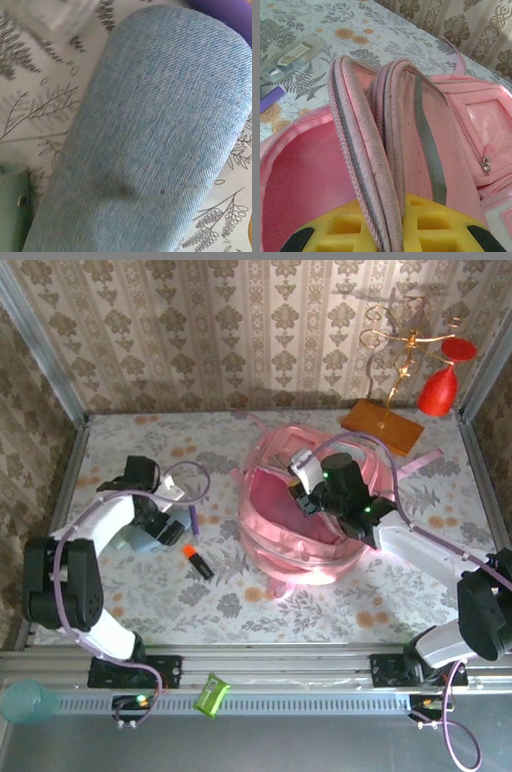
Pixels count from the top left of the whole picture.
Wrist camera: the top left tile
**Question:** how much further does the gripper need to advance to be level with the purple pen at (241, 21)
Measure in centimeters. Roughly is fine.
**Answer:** 5cm.

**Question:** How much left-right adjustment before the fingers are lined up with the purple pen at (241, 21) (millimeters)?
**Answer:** 50mm right.

